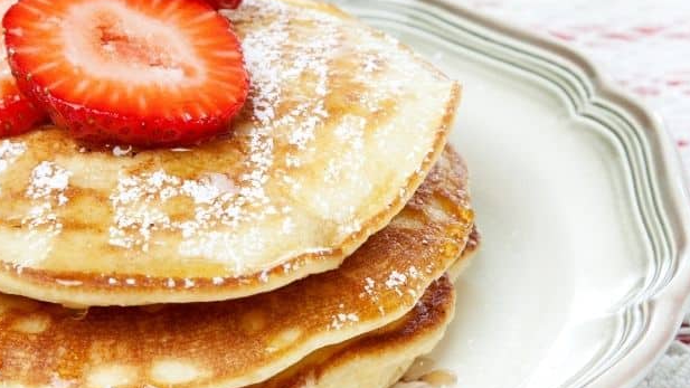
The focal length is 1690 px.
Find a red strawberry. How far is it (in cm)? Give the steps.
Pixel: (125, 62)
Edge pixels: (2, 21), (244, 95)
Size in the image = √((244 - 2)² + (95 - 21)²) = 253 px
Physical size ≈ 3.6 cm
Distance = focal length × physical size / size in the image = 1690 × 3.6 / 253 = 24.0 cm
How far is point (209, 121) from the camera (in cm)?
23.8
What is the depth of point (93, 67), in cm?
23.7
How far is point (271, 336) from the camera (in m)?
0.231
